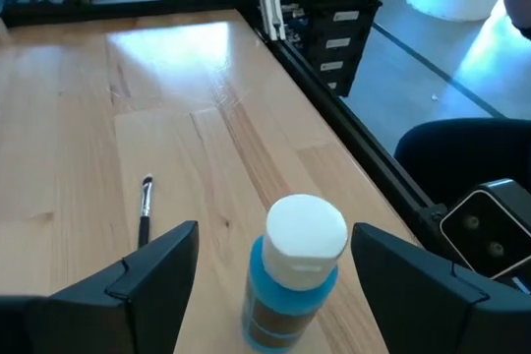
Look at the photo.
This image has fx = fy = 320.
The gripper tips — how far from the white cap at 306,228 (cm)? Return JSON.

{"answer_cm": 1.3}

